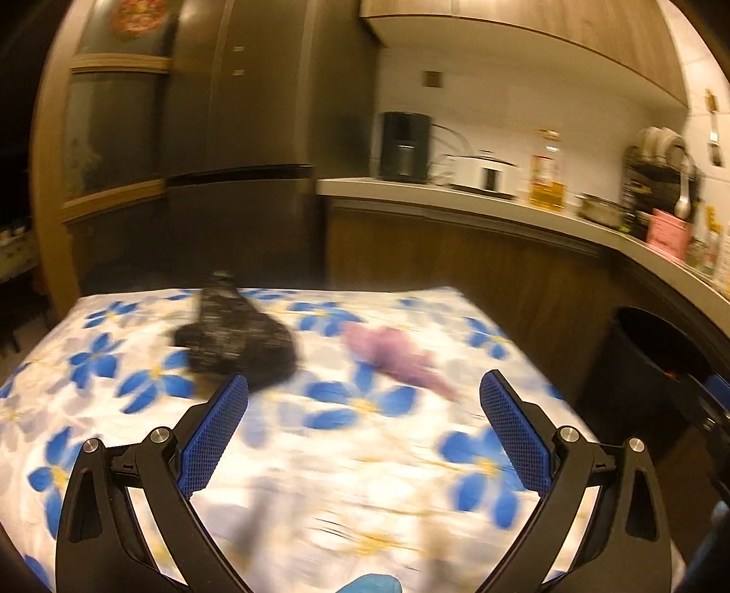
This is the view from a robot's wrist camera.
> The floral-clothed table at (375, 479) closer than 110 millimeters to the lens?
No.
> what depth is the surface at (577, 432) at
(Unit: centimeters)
6.0 centimeters.
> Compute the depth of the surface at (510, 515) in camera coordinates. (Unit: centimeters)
13.4 centimeters.
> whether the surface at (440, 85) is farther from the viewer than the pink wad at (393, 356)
Yes.
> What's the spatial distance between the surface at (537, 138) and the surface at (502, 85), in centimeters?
35.2 centimeters.
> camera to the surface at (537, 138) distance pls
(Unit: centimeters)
86.9 centimeters.
